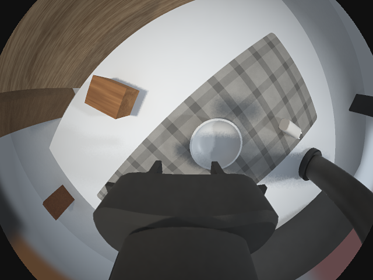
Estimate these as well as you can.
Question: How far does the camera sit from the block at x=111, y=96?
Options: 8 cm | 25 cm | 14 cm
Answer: 14 cm

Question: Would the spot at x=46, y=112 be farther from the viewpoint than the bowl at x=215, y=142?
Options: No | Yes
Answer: Yes

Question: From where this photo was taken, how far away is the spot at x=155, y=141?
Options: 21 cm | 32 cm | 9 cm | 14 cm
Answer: 21 cm

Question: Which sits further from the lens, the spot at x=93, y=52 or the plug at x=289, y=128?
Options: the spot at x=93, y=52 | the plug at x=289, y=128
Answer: the spot at x=93, y=52

